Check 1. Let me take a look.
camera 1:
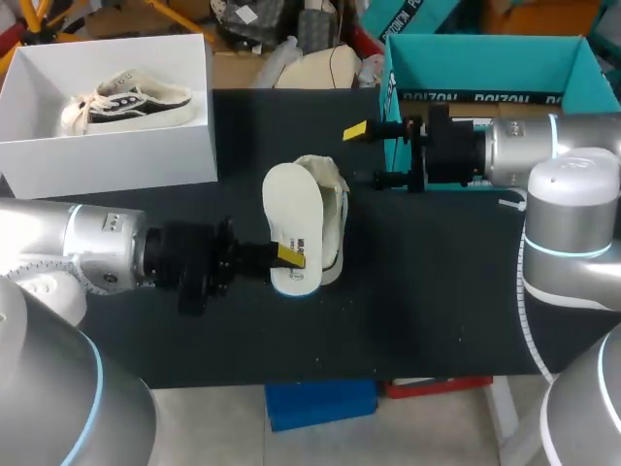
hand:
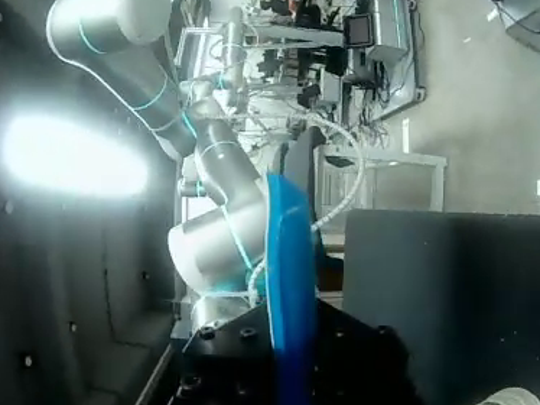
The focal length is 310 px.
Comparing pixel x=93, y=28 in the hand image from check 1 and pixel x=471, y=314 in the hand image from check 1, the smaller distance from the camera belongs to pixel x=471, y=314 in the hand image from check 1.
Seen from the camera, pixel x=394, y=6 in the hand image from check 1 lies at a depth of 149.5 centimetres.
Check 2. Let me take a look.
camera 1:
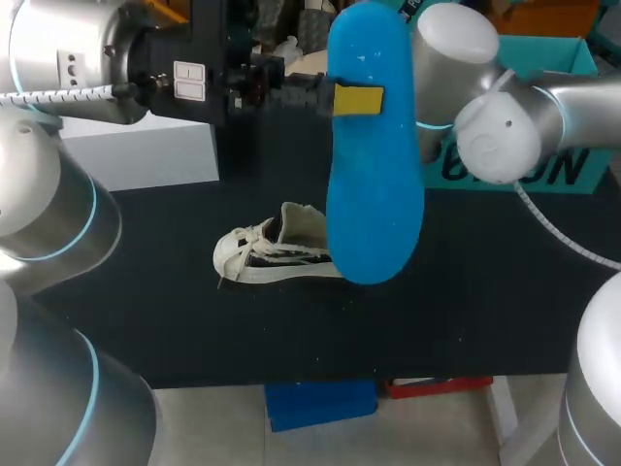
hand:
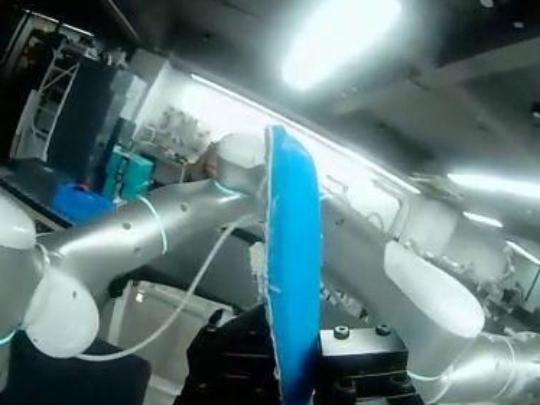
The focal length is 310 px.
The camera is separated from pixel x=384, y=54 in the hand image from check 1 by 160.4 centimetres.
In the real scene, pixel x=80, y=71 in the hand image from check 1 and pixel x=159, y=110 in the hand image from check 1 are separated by 277.2 centimetres, point to point.
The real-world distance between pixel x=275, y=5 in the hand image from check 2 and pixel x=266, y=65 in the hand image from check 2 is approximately 147.2 centimetres.
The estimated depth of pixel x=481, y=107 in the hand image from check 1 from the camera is 103.8 centimetres.
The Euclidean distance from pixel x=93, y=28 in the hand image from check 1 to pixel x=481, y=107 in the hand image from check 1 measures 136.9 centimetres.
